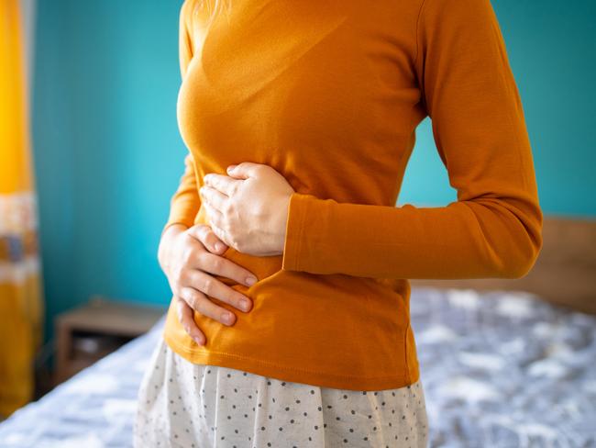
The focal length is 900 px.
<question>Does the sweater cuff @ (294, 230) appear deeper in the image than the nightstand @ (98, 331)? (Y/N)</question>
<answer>N</answer>
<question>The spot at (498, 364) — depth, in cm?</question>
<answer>222.4 centimeters</answer>
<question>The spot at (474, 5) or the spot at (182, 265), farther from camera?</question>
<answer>The spot at (182, 265)</answer>
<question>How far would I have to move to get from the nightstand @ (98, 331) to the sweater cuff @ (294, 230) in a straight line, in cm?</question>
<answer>206.6 centimeters</answer>
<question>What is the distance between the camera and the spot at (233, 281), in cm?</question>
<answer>102.7 centimeters</answer>
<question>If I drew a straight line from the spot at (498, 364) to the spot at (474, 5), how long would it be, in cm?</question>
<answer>144.3 centimeters</answer>
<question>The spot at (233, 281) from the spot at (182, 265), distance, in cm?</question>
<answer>9.1 centimeters</answer>
